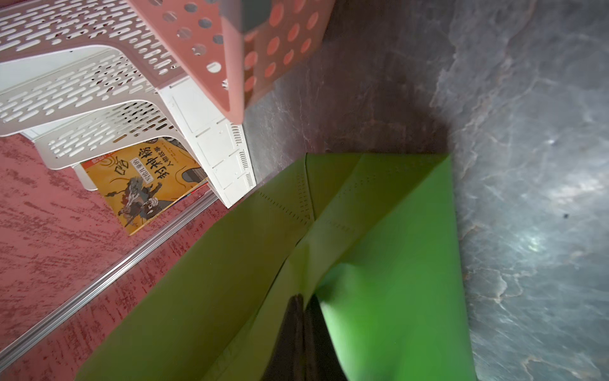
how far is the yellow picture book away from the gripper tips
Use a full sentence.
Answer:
The yellow picture book is located 405 mm from the end effector's fingertips.
